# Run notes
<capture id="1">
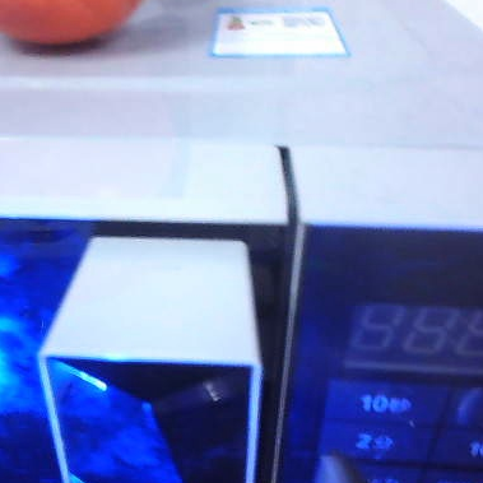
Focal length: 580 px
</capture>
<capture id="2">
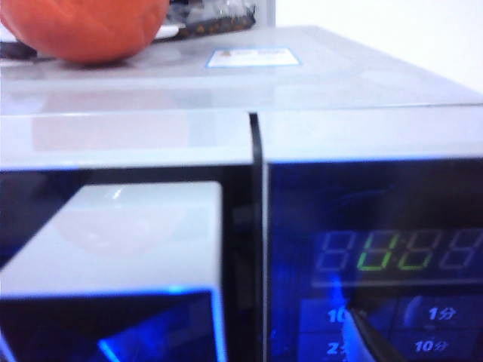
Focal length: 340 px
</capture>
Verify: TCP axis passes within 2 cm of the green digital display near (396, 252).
no
